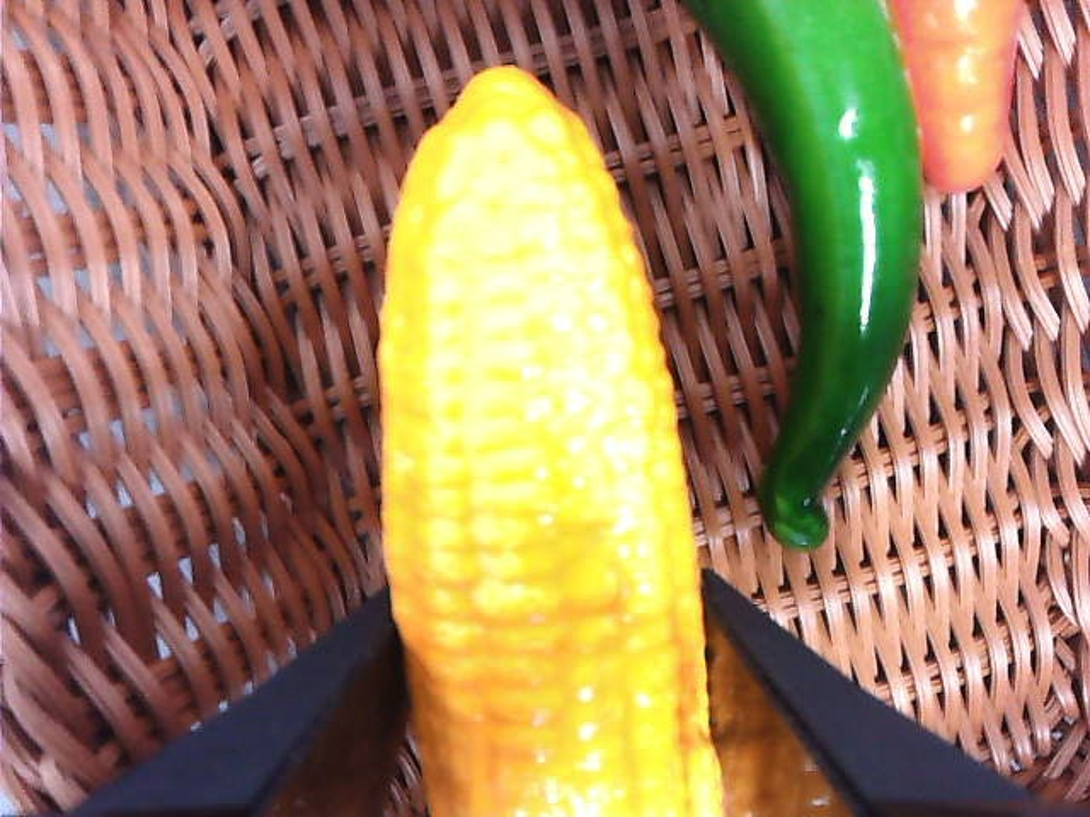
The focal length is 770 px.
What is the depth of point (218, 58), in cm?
14.1
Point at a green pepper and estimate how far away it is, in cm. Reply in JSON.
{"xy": [852, 256], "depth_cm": 12.3}
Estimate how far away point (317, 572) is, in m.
0.149
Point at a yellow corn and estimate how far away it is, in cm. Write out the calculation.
Position in the image: (530, 479)
Edge pixels: (382, 474), (677, 432)
Apparent size = sqrt((677 - 382)**2 + (474 - 432)**2) = 298 px
True size ~ 3.7 cm
Distance = focal length * true size / apparent size = 770 * 3.7 / 298 = 9.6 cm
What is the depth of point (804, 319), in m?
0.133
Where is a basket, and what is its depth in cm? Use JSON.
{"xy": [172, 341], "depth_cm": 12.9}
